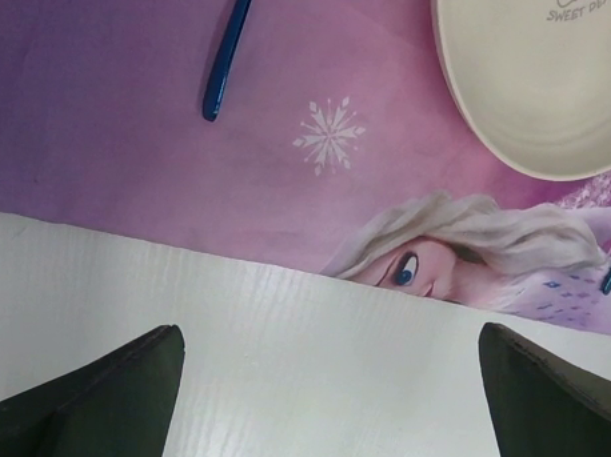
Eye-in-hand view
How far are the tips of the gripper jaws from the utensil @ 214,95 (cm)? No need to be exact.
Approx. 11 cm.
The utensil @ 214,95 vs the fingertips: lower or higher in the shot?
Higher.
